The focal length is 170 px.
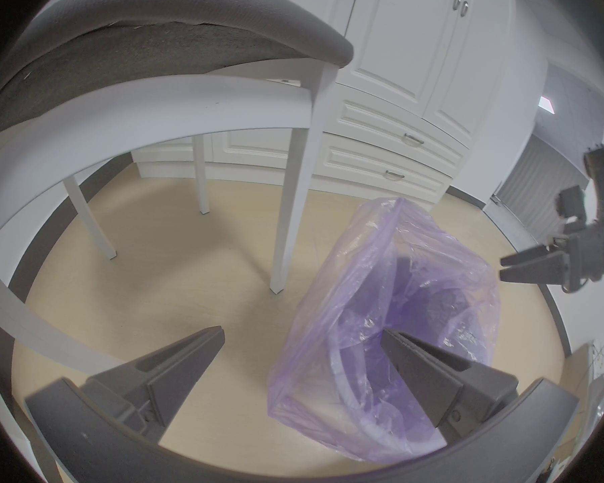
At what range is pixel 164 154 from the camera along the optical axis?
1.822ft

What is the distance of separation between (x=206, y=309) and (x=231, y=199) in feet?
1.386

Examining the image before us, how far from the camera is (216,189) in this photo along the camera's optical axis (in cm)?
64.8

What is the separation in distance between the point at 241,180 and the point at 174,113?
27.75 inches

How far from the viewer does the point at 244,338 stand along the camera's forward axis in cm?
31.4

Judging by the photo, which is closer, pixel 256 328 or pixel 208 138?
pixel 256 328

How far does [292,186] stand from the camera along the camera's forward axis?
210 mm

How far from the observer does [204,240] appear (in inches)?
18.26

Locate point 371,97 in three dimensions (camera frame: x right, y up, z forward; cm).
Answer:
(24.7, 51.3, 48.8)

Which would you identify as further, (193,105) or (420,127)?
(420,127)

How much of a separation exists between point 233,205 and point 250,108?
0.537m

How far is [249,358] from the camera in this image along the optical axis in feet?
0.943

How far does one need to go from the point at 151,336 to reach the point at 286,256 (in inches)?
13.22

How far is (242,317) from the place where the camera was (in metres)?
0.344

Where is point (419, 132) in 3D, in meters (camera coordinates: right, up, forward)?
(0.495, 0.461, 0.577)

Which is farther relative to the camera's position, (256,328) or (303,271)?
(303,271)

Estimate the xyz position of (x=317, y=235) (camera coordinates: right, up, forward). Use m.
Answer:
(0.052, 0.019, 0.576)

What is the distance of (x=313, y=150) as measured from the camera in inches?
7.18

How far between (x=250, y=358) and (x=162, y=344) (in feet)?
0.606

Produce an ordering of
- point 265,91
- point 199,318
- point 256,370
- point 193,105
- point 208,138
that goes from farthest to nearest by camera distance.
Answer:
point 208,138, point 199,318, point 256,370, point 265,91, point 193,105

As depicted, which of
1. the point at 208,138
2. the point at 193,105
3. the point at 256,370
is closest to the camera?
the point at 193,105

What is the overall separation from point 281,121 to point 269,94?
0.085ft

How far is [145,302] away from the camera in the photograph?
0.300 metres
